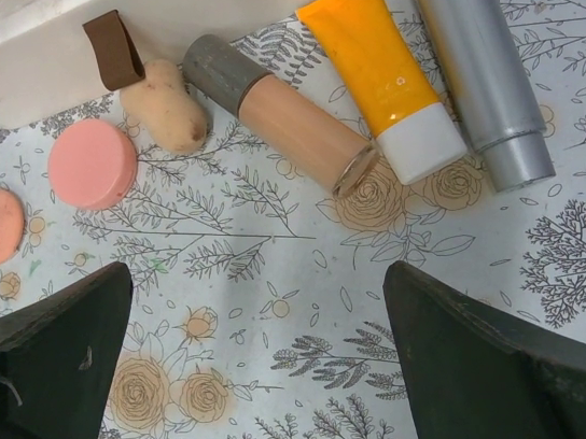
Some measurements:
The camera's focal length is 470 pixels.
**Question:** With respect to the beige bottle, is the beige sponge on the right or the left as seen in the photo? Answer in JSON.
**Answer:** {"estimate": "left"}

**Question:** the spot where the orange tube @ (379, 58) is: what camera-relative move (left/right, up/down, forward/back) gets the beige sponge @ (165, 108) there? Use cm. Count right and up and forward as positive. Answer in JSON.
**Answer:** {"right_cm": 11.0, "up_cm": 2.1, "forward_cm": -1.8}

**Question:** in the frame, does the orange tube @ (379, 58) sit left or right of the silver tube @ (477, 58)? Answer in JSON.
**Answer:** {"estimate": "left"}

